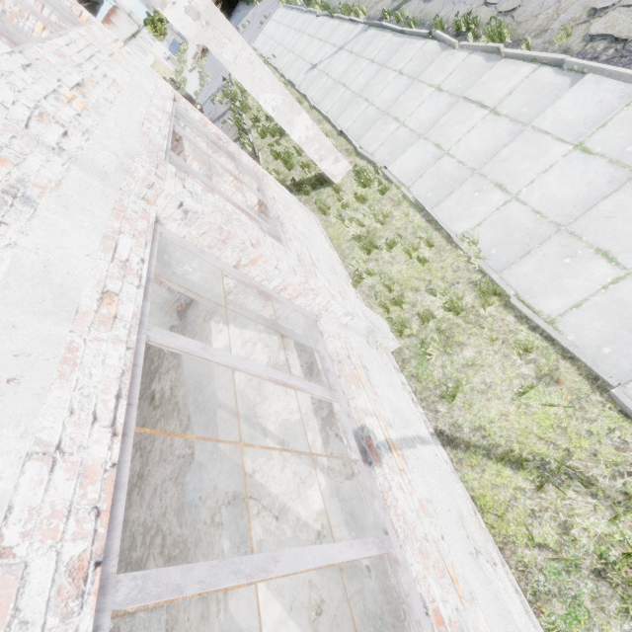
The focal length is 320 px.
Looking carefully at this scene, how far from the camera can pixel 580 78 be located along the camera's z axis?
5070 millimetres

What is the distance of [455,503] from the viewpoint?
347 cm

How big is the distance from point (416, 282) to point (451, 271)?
2.05ft

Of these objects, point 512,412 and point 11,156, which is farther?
point 512,412

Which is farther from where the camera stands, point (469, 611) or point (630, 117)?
point (630, 117)

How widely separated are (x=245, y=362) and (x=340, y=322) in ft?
7.11

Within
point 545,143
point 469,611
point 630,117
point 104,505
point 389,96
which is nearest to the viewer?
point 104,505

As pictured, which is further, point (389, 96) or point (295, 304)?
point (389, 96)

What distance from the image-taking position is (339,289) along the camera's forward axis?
4.74 metres

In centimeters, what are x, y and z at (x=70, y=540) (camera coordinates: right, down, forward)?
(-81, 74, 104)

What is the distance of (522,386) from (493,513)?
1.52 meters

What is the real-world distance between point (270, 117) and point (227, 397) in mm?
13583

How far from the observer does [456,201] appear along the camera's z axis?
18.8ft

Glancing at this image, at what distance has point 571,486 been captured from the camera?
3.35 metres

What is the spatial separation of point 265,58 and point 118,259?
2139 cm

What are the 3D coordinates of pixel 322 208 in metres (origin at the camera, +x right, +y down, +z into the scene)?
(0.17, -2.80, 8.27)

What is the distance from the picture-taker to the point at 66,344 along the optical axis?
4.74ft

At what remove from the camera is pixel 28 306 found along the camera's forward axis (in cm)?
142

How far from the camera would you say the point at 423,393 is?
479 cm

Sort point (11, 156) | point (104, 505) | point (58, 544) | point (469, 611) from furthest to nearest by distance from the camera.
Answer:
point (469, 611), point (11, 156), point (104, 505), point (58, 544)

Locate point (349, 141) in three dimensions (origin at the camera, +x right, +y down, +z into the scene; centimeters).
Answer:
(95, -498, 903)

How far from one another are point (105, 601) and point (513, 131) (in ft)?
24.3

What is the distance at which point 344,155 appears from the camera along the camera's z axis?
29.2 feet
